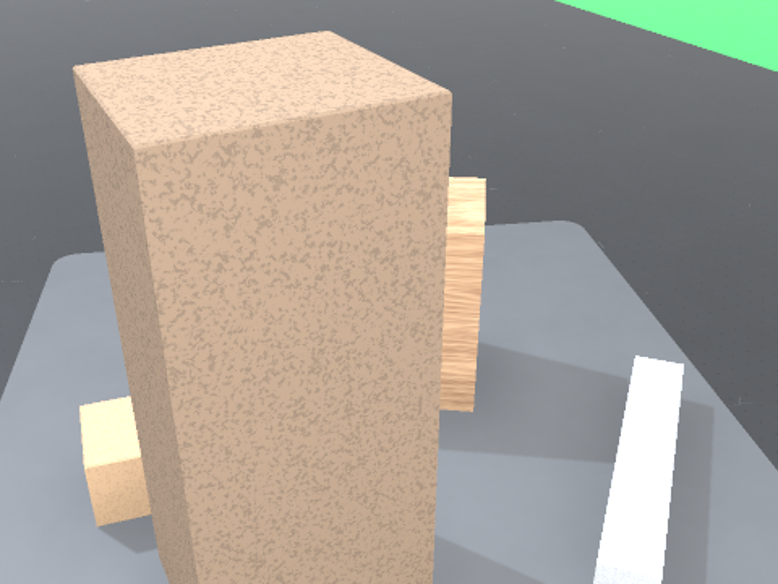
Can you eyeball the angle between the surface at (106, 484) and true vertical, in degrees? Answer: Roughly 0 degrees
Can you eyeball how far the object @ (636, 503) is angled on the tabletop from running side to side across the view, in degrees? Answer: Roughly 71 degrees
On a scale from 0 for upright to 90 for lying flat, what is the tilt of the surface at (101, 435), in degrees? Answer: Roughly 90 degrees
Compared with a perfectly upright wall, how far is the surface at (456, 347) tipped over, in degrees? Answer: Roughly 0 degrees
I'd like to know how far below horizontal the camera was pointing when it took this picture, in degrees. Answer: Roughly 30 degrees
